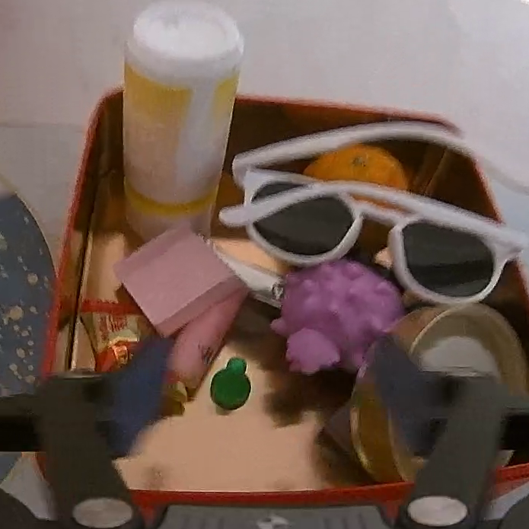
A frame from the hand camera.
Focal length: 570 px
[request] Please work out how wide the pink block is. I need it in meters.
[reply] 0.04
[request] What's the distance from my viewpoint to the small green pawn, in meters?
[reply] 0.22
